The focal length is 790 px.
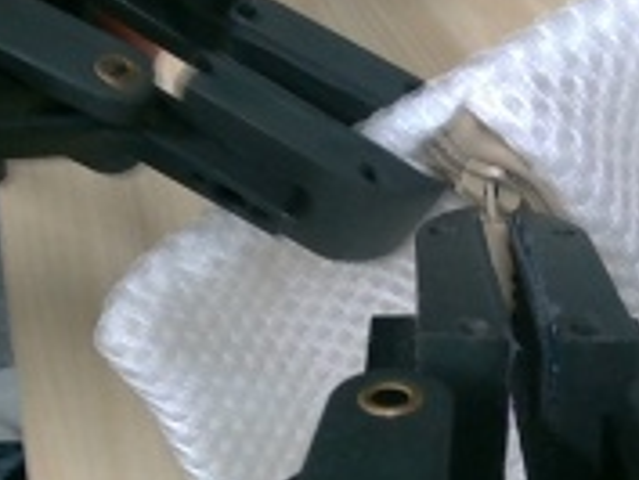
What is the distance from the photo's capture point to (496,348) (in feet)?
0.237

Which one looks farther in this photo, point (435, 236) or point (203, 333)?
point (203, 333)

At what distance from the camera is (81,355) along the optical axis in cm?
24.0

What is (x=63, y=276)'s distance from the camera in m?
0.259

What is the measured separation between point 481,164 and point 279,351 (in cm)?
5.4

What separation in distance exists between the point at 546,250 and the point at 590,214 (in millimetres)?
17

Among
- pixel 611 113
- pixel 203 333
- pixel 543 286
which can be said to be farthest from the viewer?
pixel 203 333

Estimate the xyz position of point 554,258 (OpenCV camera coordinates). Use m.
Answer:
(0.026, 0.002, 0.085)

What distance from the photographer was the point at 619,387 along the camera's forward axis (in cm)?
7.0

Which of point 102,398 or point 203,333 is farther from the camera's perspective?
point 102,398

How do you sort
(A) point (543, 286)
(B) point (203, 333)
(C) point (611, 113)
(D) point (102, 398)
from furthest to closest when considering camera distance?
(D) point (102, 398) > (B) point (203, 333) > (C) point (611, 113) > (A) point (543, 286)

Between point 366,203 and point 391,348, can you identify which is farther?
point 366,203

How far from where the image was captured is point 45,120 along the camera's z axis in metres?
0.111

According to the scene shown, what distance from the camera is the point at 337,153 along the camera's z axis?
0.366 feet

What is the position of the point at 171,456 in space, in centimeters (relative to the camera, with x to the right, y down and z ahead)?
(-3.7, 5.5, 20.8)

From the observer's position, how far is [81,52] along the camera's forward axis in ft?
0.349

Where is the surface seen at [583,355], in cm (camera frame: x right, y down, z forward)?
(2.4, 1.1, 7.0)

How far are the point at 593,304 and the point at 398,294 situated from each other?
5.9 cm

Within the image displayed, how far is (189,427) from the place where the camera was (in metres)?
0.137

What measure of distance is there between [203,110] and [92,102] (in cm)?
1.4

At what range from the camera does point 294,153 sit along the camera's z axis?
0.357 ft
